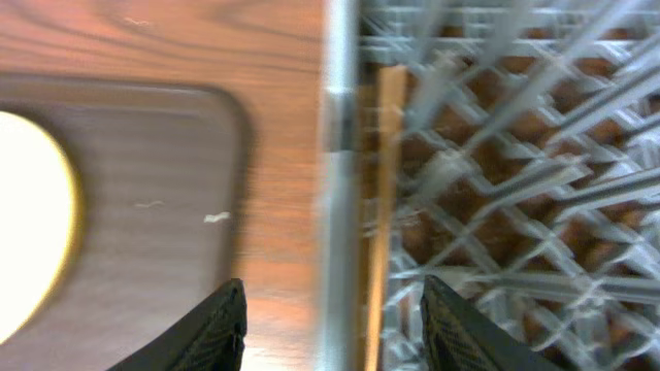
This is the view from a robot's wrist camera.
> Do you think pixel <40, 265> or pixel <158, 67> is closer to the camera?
Pretty sure it's pixel <40, 265>.
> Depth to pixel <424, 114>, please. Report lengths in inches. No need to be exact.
Looks like 9 in.
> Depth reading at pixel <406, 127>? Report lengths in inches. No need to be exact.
Roughly 10 in from the viewpoint.
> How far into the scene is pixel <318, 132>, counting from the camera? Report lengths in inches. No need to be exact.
I'd estimate 10 in.
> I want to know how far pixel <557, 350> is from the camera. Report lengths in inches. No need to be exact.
8 in from the camera.
